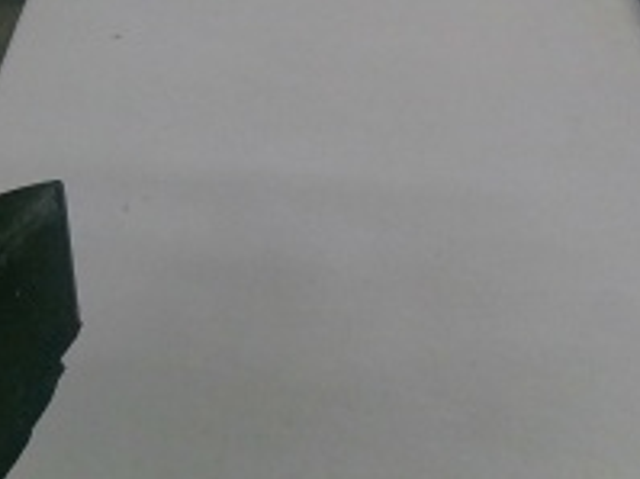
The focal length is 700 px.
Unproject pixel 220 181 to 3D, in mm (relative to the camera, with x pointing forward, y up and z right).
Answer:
(190, 16, -27)

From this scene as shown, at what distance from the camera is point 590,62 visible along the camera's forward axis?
9.66 inches

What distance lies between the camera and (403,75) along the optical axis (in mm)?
227

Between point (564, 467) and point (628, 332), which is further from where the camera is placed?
point (628, 332)

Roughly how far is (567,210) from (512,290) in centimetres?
3.6

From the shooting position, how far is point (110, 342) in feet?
0.52

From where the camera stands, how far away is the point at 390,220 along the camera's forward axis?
0.628 feet

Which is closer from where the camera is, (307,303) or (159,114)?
(307,303)

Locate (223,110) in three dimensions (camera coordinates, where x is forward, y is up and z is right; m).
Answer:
(0.206, 0.038, -0.029)

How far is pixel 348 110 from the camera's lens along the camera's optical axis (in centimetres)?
21.4

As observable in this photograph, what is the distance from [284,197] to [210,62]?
0.06 metres

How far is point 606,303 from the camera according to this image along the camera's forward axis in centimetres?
18.5

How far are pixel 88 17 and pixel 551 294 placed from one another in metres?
0.17

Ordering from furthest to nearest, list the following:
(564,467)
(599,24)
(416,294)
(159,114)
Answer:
(599,24)
(159,114)
(416,294)
(564,467)

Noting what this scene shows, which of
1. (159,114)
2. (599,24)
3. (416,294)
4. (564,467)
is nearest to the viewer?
(564,467)

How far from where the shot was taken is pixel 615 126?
0.23 m

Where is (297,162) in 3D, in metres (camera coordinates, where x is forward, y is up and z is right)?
(0.198, 0.022, -0.006)

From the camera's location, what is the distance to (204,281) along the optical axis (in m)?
0.17

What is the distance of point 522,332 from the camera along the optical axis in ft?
0.58

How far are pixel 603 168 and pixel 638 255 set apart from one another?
0.106 ft

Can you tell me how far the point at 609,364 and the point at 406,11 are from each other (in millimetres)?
141

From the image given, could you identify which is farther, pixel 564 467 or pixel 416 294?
pixel 416 294

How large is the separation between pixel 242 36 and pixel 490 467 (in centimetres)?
15.0
